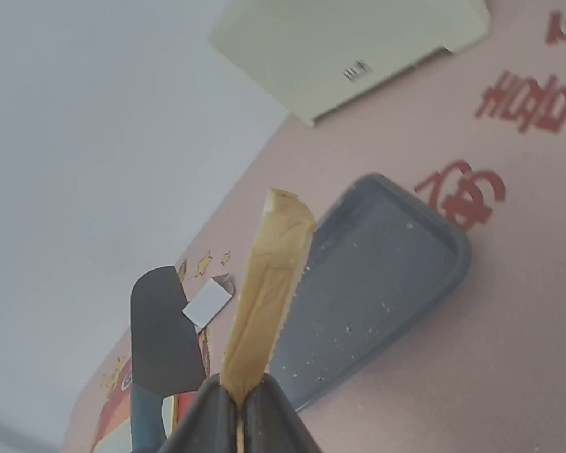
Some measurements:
<question>How much distance separates the camera from the spot at pixel [83, 309] (millimetres)? Leave out the unit.</question>
<answer>522</answer>
<question>Judge whether the spot at pixel [54, 387] lies more than 1200mm away from the camera. Reply YES or NO.</question>
<answer>NO</answer>
<question>Is it more than 100mm from the camera to the toaster @ [345, 2]? Reply YES or NO.</question>
<answer>YES</answer>
<question>which is deeper the grey plate @ [369, 284] or the bread @ [268, 295]</question>
<answer>grey plate</answer>
